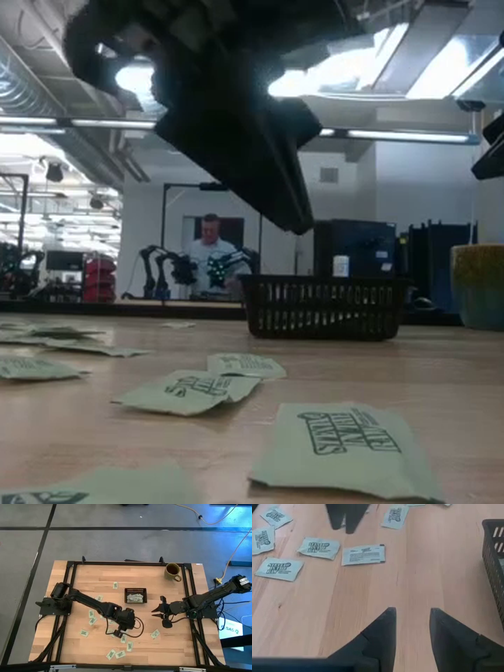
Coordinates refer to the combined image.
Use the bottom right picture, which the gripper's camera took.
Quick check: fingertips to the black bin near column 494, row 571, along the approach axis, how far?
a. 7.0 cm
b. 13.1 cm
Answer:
b.
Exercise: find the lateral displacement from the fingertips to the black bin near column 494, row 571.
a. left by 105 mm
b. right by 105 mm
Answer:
b.
